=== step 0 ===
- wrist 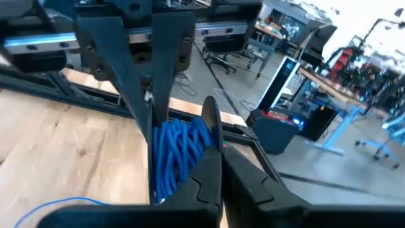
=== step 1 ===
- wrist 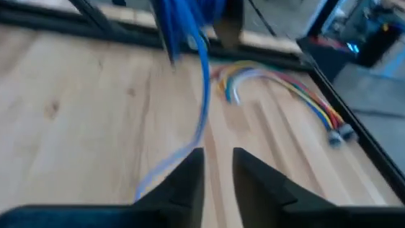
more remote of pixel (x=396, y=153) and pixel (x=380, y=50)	Pixel (x=380, y=50)
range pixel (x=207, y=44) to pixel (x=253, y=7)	333 cm
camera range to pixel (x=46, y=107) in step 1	33 cm
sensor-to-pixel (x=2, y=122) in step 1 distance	30 cm
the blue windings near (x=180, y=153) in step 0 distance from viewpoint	12 cm
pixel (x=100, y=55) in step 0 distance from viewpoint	15 cm
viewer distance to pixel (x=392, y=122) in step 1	214 cm
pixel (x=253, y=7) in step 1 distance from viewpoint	346 cm
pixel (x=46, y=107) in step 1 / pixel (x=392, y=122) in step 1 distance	268 cm
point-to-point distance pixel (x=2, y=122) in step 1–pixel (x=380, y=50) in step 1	351 cm
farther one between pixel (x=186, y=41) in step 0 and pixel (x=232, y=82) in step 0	Pixel (x=232, y=82) in step 0
